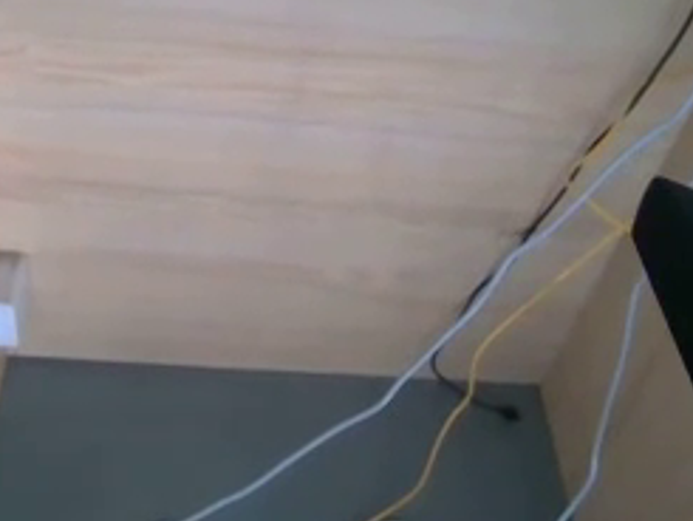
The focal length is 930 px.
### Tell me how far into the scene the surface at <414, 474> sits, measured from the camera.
Approx. 1.222 meters

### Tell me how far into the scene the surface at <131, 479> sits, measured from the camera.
Approx. 1.144 meters

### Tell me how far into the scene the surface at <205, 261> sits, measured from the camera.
Approx. 1.116 meters

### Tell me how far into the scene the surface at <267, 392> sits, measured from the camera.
Approx. 1.254 meters

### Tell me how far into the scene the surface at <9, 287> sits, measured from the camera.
Approx. 1.056 meters

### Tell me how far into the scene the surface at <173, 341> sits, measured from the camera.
Approx. 1.221 meters

